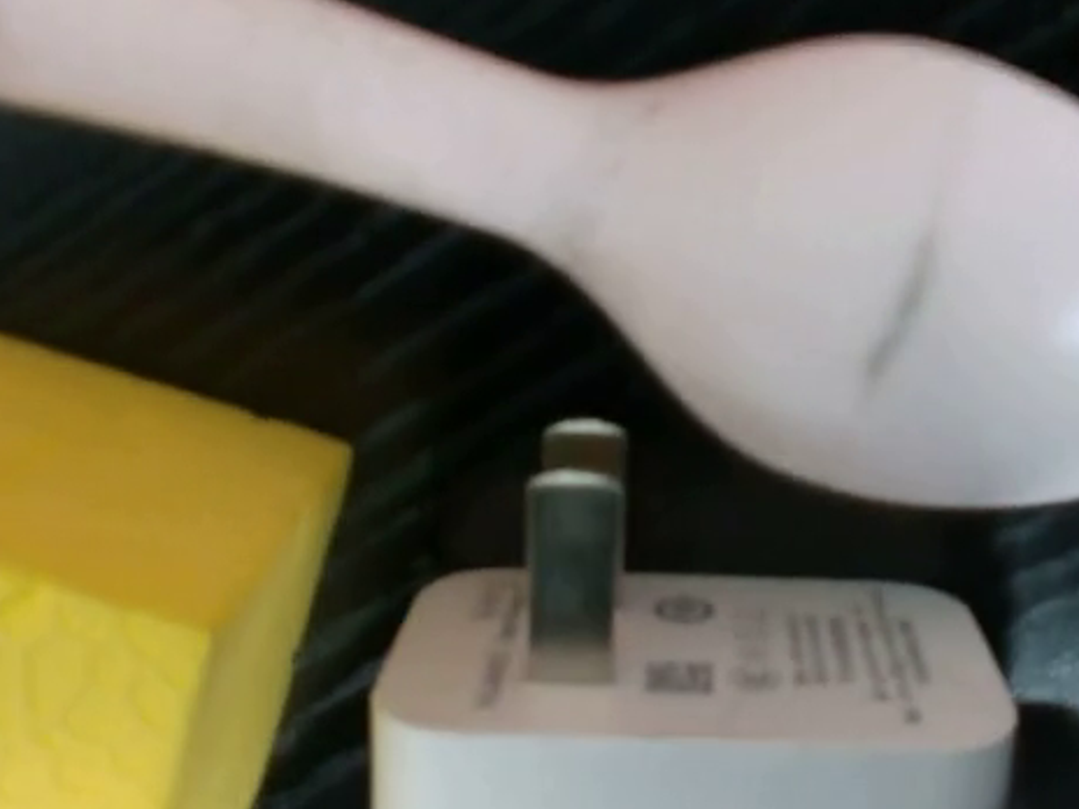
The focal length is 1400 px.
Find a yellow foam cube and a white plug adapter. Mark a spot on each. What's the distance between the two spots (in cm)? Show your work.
Yellow foam cube: pixel (115, 624), depth: about 8.6 cm
White plug adapter: pixel (698, 789), depth: about 9.5 cm
Gap in the image plane: about 3.8 cm
Depth gap = 9.5 - 8.6 = 0.9 cm
Straight-line distance = sqrt(gap in the image plane^2 + depth gap^2) = sqrt(3.8^2 + 0.9^2) = 3.9 cm
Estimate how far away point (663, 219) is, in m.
0.105
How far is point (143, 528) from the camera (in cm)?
9.5
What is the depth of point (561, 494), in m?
0.101
